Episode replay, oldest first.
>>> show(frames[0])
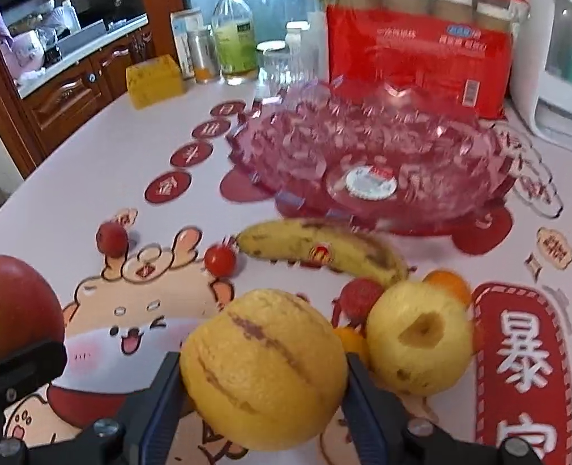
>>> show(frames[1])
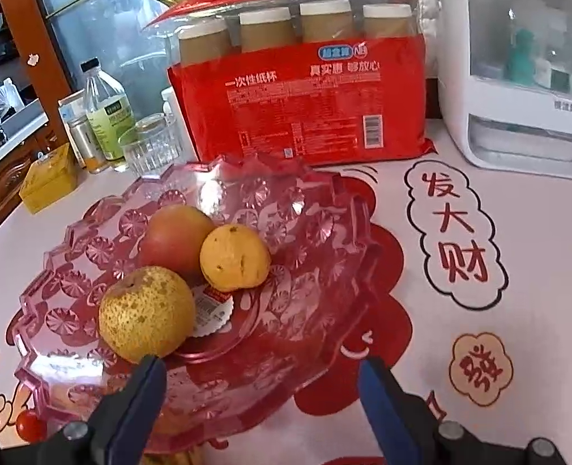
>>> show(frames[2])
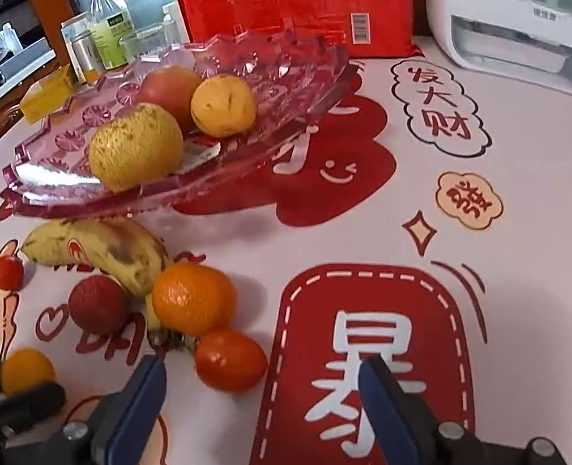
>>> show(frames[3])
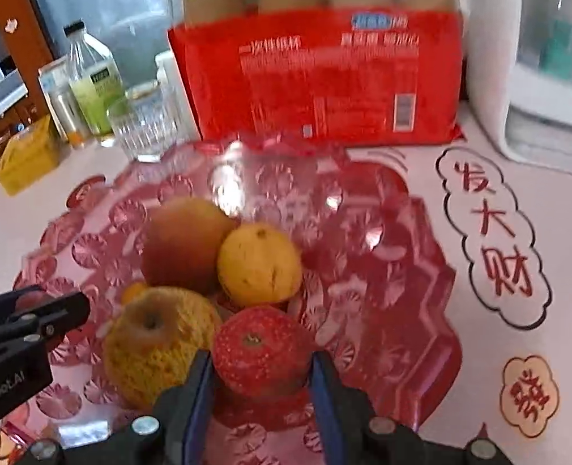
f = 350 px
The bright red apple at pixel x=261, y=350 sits 10.3 cm from the camera.
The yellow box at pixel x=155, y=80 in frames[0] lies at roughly 55.9 cm from the camera.
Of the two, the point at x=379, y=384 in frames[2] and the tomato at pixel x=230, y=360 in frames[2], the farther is the tomato at pixel x=230, y=360 in frames[2].
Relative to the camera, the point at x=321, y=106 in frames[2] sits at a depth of 17.0 cm.
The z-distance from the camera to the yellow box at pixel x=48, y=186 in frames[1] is 49.6 cm.
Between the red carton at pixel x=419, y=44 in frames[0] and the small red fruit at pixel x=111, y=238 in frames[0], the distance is 45.5 cm.
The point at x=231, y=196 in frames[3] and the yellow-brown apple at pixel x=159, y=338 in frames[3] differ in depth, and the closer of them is the yellow-brown apple at pixel x=159, y=338 in frames[3].
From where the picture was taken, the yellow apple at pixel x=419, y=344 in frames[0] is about 18.1 cm away.
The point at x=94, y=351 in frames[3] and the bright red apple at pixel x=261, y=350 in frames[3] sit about 15.7 cm from each other.
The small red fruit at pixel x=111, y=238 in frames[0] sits 29.7 cm from the camera.
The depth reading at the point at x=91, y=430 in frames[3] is 14.3 cm.
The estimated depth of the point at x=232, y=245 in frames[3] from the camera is 20.9 cm.
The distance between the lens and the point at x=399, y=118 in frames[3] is 32.8 cm.
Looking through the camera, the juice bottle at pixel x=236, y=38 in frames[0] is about 53.7 cm away.
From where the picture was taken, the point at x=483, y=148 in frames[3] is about 34.6 cm away.
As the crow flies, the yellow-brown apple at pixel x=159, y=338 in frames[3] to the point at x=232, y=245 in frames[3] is 7.6 cm.
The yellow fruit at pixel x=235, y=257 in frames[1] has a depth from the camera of 24.6 cm.
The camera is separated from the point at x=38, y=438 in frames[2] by 12.8 cm.
